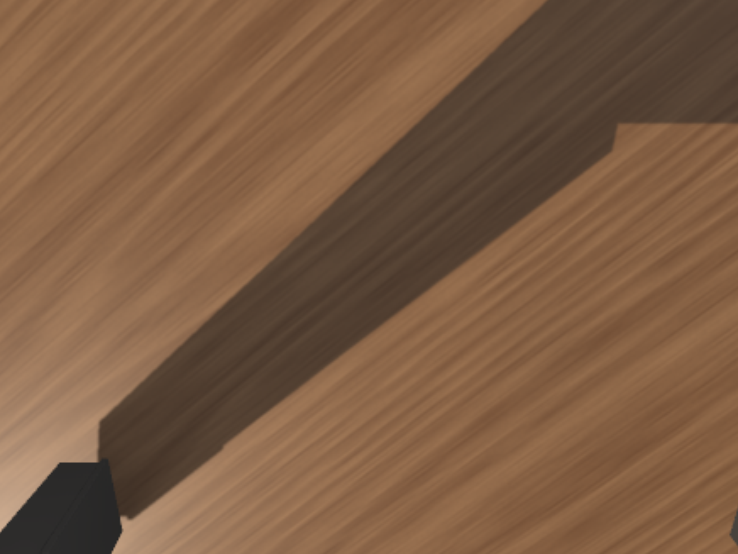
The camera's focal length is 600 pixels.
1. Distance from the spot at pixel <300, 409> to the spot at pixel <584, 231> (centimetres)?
5.3
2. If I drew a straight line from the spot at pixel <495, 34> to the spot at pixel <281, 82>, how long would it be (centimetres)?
3.2
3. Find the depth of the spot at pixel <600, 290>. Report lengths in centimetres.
9.6
